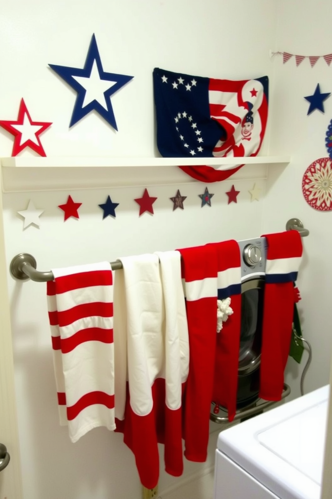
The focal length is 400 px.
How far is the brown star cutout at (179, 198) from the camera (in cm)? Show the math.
Endpoints: (178, 189), (178, 208)
Physical size ~ 7.0 cm
Size in the image = 208 - 189 = 19 px
Depth = focal length * physical size / size in the image = 400 * 7.0 / 19 = 147.4 cm
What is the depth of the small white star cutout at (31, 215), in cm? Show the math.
Endpoints: (30, 200), (30, 226)
Physical size ~ 7.5 cm
Size in the image = 226 - 200 = 26 px
Depth = focal length * physical size / size in the image = 400 * 7.5 / 26 = 115.4 cm
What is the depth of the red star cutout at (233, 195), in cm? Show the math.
Endpoints: (234, 185), (228, 204)
Physical size ~ 7.9 cm
Size in the image = sqrt((234 - 228)**2 + (204 - 185)**2) = 20 px
Depth = focal length * physical size / size in the image = 400 * 7.9 / 20 = 158.0 cm
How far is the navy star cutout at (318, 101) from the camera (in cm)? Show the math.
Endpoints: (318, 83), (308, 115)
Physical size ~ 12.4 cm
Size in the image = sqrt((318 - 308)**2 + (115 - 83)**2) = 34 px
Depth = focal length * physical size / size in the image = 400 * 12.4 / 34 = 145.9 cm
